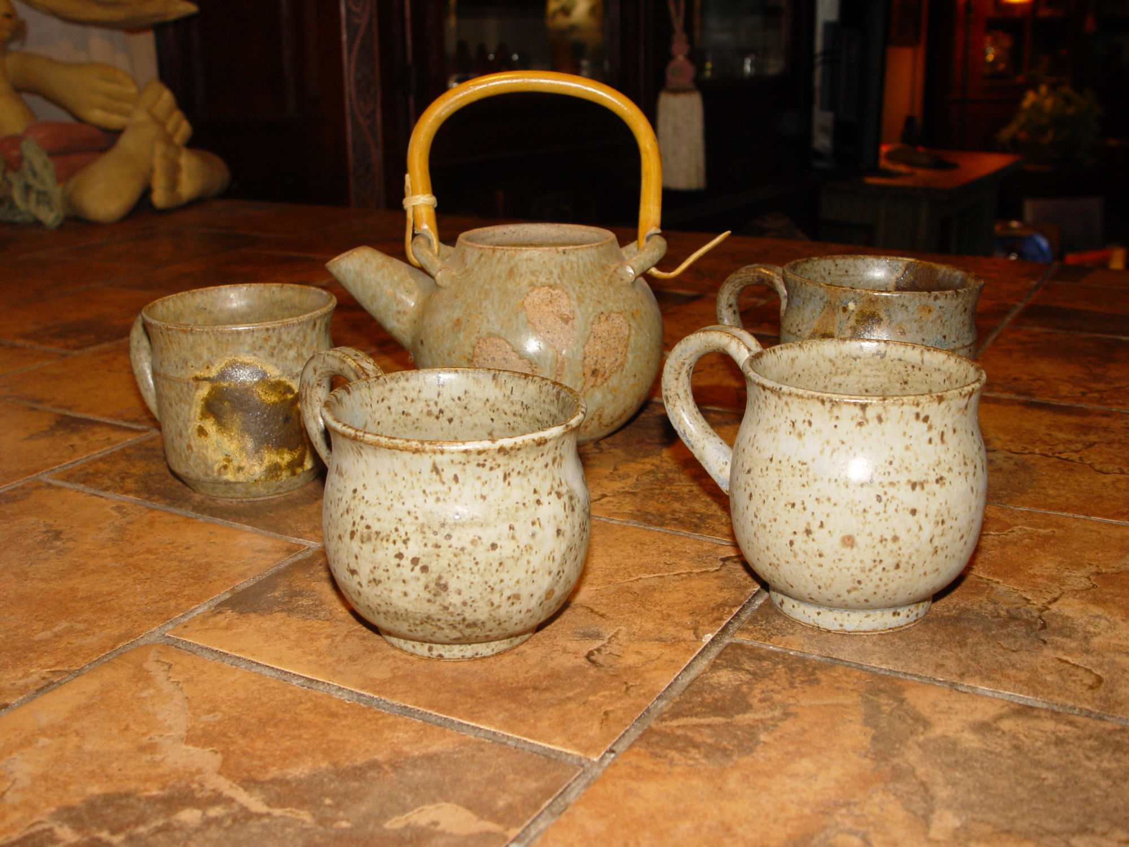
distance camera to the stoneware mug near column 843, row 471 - 65.4 cm.
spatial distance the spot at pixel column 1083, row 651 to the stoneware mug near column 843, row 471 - 12.7 cm.
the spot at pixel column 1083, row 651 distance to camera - 67.9 cm.
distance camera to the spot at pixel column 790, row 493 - 66.4 cm.
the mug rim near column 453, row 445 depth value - 62.6 cm.
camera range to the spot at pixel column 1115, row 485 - 85.2 cm.
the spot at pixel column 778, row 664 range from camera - 67.1 cm.
